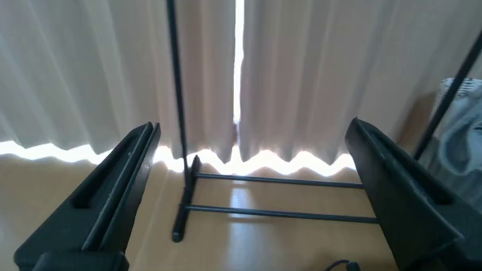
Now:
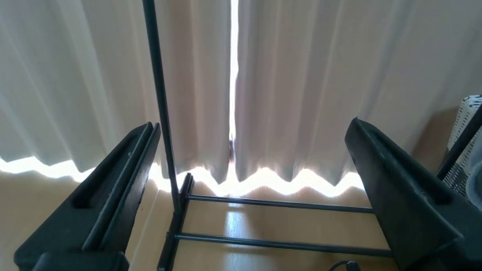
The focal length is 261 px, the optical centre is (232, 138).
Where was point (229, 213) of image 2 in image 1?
[234, 189]
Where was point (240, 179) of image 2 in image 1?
[244, 160]
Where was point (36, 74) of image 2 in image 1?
[62, 63]
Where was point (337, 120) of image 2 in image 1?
[330, 103]
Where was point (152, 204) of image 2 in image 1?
[164, 181]
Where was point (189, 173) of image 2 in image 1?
[196, 155]
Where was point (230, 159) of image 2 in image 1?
[234, 142]
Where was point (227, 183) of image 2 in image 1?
[231, 163]
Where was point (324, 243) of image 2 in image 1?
[320, 214]
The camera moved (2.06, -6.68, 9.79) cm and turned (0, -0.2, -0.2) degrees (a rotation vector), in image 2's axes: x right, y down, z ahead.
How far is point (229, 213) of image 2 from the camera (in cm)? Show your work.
In image 1: (234, 189)
Lens distortion: small
Without the rotation = (234, 189) rotated by (0, 0.2, 0.2) degrees = (235, 189)
Shift in y = 189 - 213 = -24 px
Pixels from centre = 189 - 138 = 51 px
Depth = (focal length * move down - pixels from centre * move ahead) / shift = (261 * (-6.68) - 51 * 9.79) / (-24) = (-1743.48 - 499.29) / (-24) = -2242.77 / (-24) = 93.4 cm
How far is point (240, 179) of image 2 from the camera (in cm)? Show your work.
In image 1: (244, 160)
Lens distortion: small
Without the rotation = (244, 160) rotated by (0, 0.2, 0.2) degrees = (245, 160)
Shift in y = 160 - 179 = -19 px
Pixels from centre = 160 - 138 = 22 px
Depth = (focal length * move down - pixels from centre * move ahead) / shift = (261 * (-6.68) - 22 * 9.79) / (-19) = (-1743.48 - 215.38) / (-19) = -1958.86 / (-19) = 103.1 cm
